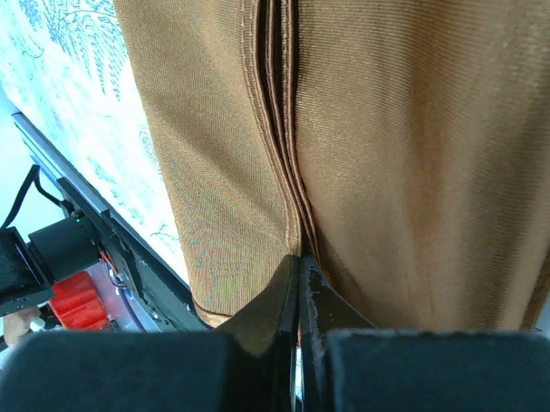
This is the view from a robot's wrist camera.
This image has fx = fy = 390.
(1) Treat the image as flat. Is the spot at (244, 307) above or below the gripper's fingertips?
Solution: below
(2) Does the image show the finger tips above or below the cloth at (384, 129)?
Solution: below
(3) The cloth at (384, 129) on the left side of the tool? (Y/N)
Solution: N
